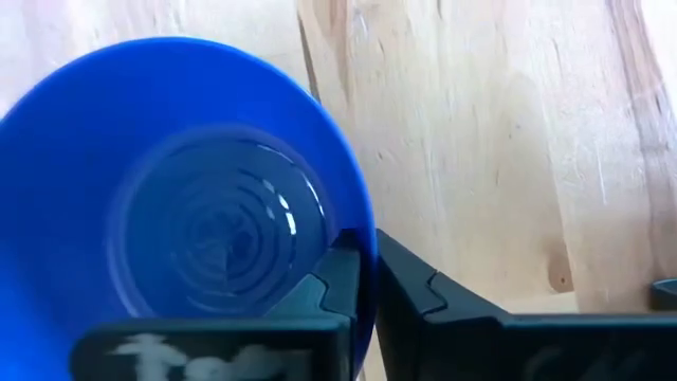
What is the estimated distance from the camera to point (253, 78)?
0.349 ft

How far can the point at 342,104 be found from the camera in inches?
5.29

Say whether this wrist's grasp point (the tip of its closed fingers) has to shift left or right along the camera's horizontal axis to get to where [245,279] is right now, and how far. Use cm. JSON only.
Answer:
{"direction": "left", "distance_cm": 4.6}

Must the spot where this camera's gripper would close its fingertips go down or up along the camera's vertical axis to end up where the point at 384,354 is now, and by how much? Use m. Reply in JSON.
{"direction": "down", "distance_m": 0.023}

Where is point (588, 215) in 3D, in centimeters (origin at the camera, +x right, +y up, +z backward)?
(9.7, -1.0, -13.0)

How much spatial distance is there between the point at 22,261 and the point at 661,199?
0.224 m

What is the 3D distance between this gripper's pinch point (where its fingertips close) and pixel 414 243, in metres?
0.031

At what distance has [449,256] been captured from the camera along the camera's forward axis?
5.19 inches

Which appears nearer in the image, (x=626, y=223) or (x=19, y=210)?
(x=19, y=210)

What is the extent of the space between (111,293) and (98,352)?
0.116 meters

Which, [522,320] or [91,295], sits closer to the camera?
[522,320]

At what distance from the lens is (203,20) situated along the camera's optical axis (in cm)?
13.7

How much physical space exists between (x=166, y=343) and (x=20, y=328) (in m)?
0.107

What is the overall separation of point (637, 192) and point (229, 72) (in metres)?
0.154

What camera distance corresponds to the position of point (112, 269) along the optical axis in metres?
0.131

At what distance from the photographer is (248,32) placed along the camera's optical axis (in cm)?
13.6

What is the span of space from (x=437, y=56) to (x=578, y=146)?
0.064 metres

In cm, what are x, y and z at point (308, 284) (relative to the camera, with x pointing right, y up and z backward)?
(-0.6, -1.9, -7.0)

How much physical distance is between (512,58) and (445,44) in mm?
26

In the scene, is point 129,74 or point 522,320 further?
point 129,74

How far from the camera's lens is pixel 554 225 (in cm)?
13.1

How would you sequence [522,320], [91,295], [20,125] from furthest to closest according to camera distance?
[91,295] → [20,125] → [522,320]

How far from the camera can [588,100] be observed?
131mm

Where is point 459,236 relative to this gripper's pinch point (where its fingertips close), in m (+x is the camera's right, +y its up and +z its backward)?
(0.037, 0.000, -0.023)

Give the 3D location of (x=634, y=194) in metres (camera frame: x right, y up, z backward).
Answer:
(0.114, -0.002, -0.130)

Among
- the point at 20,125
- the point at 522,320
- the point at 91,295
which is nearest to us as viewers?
the point at 522,320

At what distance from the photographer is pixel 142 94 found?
0.365 feet
